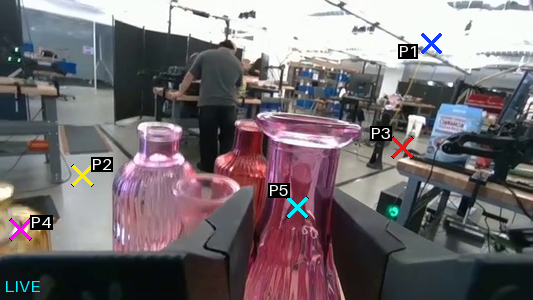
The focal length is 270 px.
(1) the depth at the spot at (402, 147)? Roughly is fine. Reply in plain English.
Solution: As far as I can tell, the spot at (402, 147) is 5.1 metres from the camera.
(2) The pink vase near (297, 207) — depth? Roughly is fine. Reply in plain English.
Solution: The distance from the camera to the pink vase near (297, 207) comes out to 0.1 metres.
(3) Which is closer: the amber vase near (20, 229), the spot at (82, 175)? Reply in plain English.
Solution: Checking the amber vase near (20, 229) against the spot at (82, 175), the one with less depth is the amber vase near (20, 229).
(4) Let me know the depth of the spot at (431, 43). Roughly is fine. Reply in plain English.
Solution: The distance from the camera to the spot at (431, 43) is 4.8 metres.
